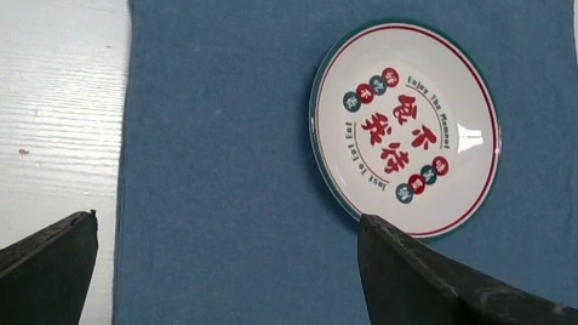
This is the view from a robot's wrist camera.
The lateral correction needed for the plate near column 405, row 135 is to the right.
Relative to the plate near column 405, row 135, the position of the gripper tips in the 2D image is lower.
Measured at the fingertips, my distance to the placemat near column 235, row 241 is 23 cm.
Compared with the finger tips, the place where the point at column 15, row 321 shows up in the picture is lower.
